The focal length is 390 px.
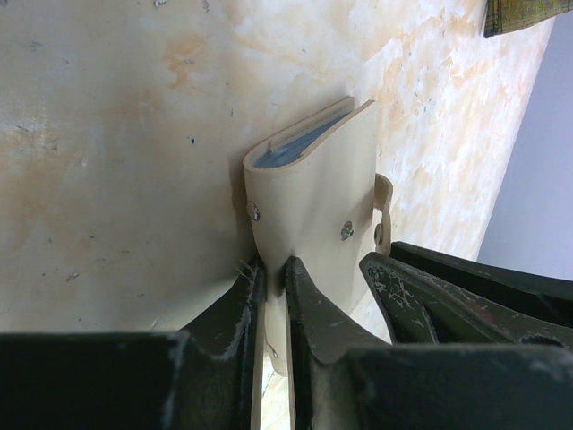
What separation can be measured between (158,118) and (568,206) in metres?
0.592

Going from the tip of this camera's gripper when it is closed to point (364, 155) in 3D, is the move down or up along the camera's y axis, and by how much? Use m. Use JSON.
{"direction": "up", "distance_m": 0.044}

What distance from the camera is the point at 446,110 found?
0.269 m

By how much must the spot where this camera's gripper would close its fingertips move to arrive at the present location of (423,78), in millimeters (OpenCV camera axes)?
(83, -97, 74)

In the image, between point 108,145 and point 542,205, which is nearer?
point 108,145

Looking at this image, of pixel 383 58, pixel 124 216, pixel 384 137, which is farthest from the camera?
pixel 384 137

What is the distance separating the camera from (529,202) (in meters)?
0.553

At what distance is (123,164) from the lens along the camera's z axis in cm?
9.7

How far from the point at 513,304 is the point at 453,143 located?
197 millimetres

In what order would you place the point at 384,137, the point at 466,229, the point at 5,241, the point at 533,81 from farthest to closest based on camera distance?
the point at 533,81
the point at 466,229
the point at 384,137
the point at 5,241

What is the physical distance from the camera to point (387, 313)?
6.35 inches

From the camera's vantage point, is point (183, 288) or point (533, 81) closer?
point (183, 288)

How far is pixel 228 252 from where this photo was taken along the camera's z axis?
0.452 ft

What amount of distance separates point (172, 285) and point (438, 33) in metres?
0.202

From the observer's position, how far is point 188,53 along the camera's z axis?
0.334 feet

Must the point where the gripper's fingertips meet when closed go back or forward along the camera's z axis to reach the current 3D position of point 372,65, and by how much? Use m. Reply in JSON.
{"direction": "forward", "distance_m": 0.026}

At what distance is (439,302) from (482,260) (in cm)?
53.6

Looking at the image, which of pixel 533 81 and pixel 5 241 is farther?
pixel 533 81

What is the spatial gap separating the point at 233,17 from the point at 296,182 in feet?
0.170

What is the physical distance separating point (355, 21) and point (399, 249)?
0.097 m

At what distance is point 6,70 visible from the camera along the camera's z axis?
2.84 inches

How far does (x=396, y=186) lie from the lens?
23.9cm

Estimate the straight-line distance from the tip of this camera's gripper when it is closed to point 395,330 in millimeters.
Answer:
58

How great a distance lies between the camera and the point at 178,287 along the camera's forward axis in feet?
0.407

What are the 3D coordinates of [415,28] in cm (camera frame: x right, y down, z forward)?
(6.6, -9.5, 19.7)

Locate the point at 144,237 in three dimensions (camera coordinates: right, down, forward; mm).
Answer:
(-40, 6, 108)

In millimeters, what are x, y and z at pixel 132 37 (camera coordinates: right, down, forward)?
(-36, -42, 89)
